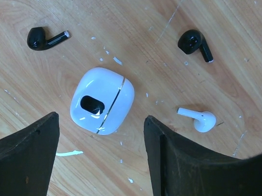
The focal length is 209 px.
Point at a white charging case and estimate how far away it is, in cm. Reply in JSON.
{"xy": [102, 100], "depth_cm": 15.7}
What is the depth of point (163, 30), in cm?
15.7
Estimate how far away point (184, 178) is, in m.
0.07
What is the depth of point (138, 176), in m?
0.21
